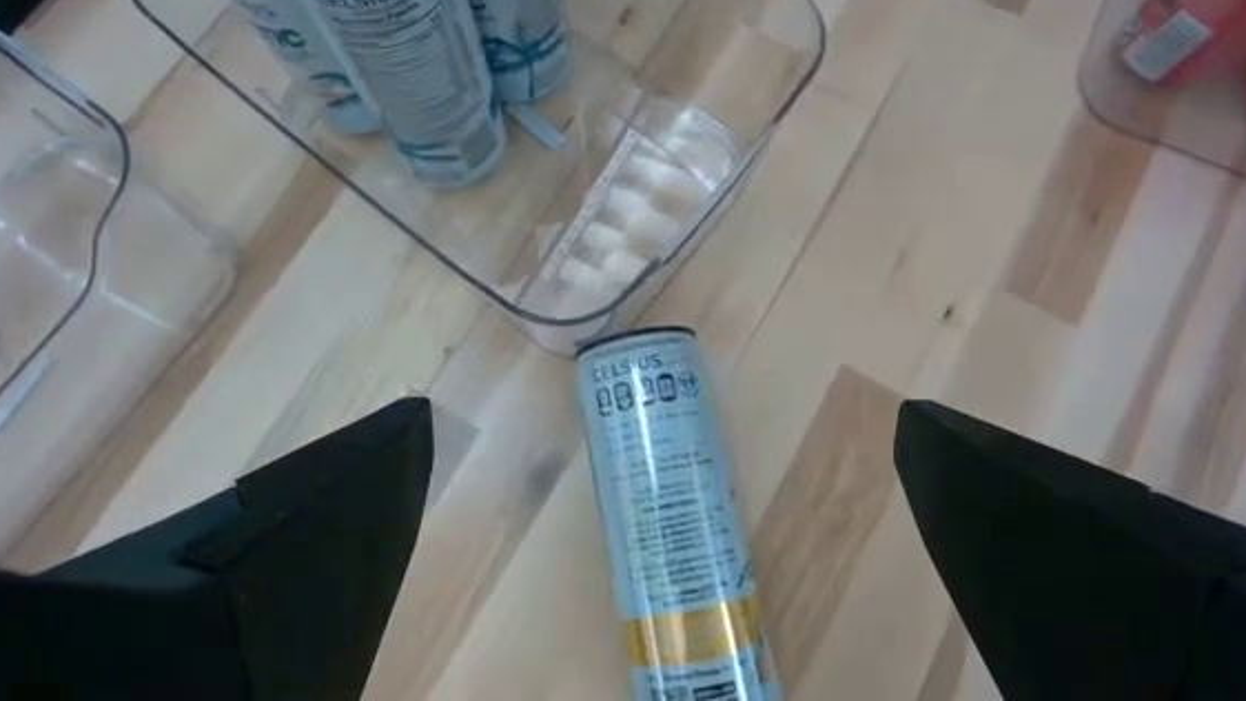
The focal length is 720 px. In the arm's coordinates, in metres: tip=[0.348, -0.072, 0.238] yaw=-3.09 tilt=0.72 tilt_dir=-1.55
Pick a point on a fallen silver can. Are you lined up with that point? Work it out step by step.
Fallen silver can: at (664, 502)
Where the gripper would land if lowered straight down: (616, 530)
Offset right in the image: about 0.020 m
Offset up in the image: about 0.010 m
Image right, in the arm's axes = (cos(yaw), sin(yaw)) = (cos(-3.09), sin(-3.09)) = (-0.999, -0.052)
Image up, in the arm's axes = (-sin(yaw), cos(yaw)) = (0.052, -0.999)
Move = offset right * image right + offset up * image up = 0.020 * (-0.999, -0.052) + 0.010 * (0.052, -0.999) = (-0.019, -0.011) m
New position = tip + move = (0.348, -0.072) + (-0.019, -0.011) = (0.329, -0.083) m
Distance to move = sqrt((-0.019)^2 + (-0.011)^2) = 0.022 m
Lined up (within 0.02 m)? 0.022 >= 0.02, so no
